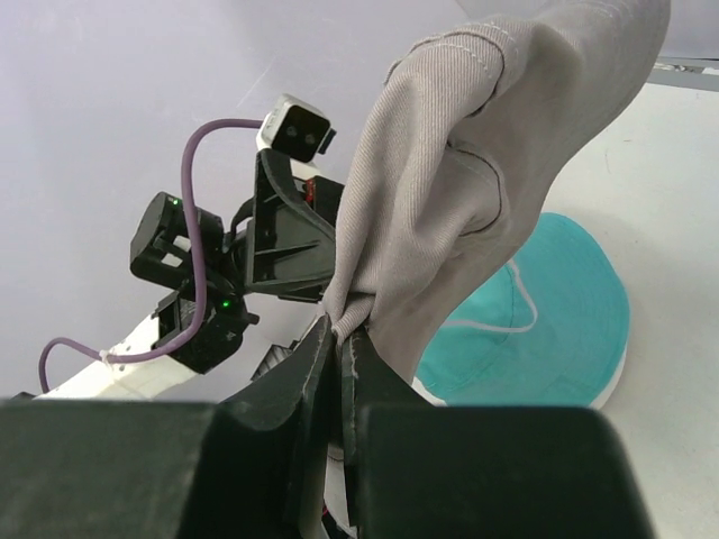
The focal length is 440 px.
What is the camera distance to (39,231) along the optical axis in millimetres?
636

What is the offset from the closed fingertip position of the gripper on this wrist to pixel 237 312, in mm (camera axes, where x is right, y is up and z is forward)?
(-103, -16, 243)

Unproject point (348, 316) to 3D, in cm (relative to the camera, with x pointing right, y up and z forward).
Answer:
(-0.3, -1.1, 12.2)

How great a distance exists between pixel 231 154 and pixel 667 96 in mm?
622

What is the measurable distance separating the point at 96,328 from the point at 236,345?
47.3 centimetres

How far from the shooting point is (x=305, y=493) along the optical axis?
6.2cm

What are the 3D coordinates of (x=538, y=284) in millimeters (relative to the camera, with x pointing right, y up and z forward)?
(157, -7, 386)

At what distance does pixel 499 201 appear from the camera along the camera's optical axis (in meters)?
0.139

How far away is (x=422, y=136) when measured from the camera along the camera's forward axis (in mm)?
116

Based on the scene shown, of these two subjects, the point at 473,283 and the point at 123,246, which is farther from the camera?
the point at 123,246

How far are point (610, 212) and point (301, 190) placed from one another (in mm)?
419

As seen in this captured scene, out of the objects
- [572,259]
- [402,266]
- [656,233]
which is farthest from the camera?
[656,233]

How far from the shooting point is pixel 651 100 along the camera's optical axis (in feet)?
1.863

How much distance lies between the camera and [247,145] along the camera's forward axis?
718 millimetres

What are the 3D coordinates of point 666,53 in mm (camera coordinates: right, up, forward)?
(405, 294, 573)

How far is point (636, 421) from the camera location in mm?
452

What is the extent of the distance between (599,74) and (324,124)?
24.2 centimetres

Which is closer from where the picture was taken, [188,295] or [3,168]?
[188,295]

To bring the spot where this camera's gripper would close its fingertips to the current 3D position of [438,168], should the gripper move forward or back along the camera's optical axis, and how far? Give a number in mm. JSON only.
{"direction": "back", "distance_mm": 24}

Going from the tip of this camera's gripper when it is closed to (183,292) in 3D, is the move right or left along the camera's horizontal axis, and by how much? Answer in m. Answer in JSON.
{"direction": "left", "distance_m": 0.145}

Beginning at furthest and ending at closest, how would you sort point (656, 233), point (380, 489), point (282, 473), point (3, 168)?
point (3, 168) > point (656, 233) > point (282, 473) > point (380, 489)

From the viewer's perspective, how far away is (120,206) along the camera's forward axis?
671 millimetres

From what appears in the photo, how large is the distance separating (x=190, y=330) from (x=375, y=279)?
301mm

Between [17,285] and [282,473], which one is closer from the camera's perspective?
[282,473]

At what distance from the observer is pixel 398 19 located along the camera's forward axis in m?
0.732

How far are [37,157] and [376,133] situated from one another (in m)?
0.662

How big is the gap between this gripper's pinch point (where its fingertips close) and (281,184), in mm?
173
